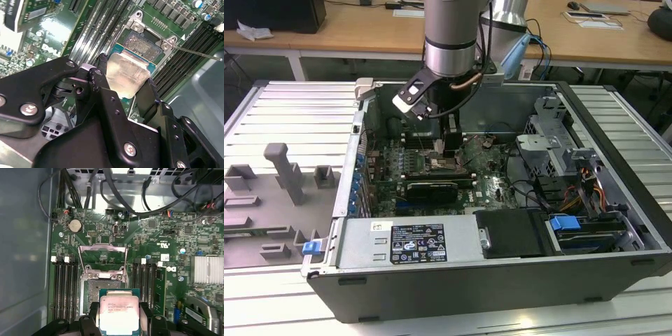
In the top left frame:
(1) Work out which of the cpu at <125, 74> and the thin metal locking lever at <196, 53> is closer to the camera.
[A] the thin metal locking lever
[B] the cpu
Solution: B
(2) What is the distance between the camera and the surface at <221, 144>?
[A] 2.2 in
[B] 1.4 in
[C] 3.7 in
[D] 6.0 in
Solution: D
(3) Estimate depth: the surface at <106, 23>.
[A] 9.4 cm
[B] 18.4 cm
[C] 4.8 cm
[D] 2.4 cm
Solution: B
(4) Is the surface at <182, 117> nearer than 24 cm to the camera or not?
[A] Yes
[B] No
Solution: A
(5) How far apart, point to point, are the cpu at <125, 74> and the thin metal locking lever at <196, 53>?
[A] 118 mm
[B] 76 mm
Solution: A
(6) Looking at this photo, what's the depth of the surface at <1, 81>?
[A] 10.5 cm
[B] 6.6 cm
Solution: B
